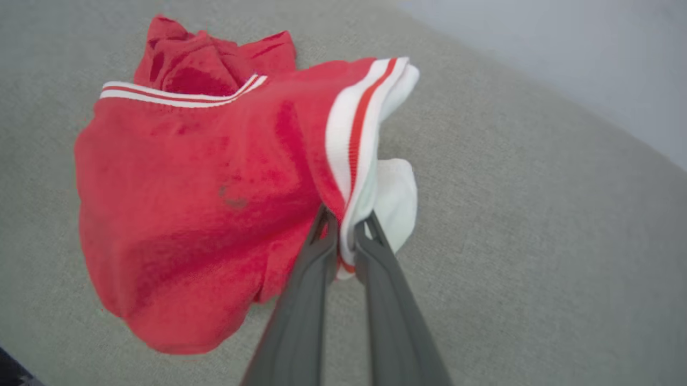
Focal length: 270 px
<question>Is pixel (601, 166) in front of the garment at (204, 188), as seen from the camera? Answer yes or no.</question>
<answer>No.</answer>
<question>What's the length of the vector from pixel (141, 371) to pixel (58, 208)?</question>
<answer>0.146 metres.</answer>
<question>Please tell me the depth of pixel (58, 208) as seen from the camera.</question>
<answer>0.203 metres.</answer>
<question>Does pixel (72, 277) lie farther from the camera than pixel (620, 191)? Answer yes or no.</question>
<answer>No.</answer>
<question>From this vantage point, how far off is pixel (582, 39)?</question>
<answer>0.365 metres.</answer>
